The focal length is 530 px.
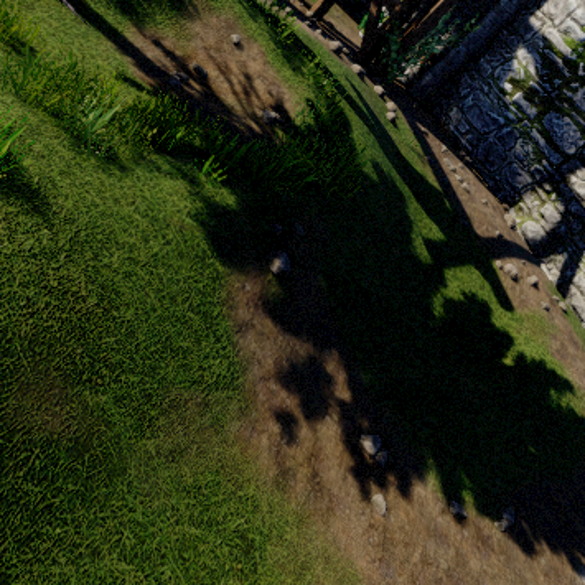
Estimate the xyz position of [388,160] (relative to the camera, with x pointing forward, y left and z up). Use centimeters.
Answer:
(1040, -196, 274)

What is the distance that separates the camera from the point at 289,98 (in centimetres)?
883

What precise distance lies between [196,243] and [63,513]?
2.66 m

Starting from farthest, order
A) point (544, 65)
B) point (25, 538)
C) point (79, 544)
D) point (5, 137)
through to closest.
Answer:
point (544, 65) → point (5, 137) → point (79, 544) → point (25, 538)

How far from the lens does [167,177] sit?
5750 millimetres

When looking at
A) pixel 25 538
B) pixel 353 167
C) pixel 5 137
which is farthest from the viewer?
pixel 353 167

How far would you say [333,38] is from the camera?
51.4 ft

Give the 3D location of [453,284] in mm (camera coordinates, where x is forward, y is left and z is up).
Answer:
(10541, -3239, 238)

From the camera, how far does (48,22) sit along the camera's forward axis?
635 centimetres

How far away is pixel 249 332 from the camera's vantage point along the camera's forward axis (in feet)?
19.5

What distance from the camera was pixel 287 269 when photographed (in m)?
6.46

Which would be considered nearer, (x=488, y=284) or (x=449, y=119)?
(x=488, y=284)

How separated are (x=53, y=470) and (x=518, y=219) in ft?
47.7

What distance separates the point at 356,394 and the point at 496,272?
232 inches

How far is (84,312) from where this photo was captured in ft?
14.6

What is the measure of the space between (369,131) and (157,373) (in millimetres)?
7109

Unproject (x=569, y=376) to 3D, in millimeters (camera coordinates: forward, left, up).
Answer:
(10692, -5502, -1571)

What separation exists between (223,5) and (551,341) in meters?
9.25

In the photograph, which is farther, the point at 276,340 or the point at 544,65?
the point at 544,65

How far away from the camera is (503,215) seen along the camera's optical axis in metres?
13.6

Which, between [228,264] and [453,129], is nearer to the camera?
[228,264]

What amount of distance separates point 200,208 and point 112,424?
244 cm

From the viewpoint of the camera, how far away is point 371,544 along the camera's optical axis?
19.6ft
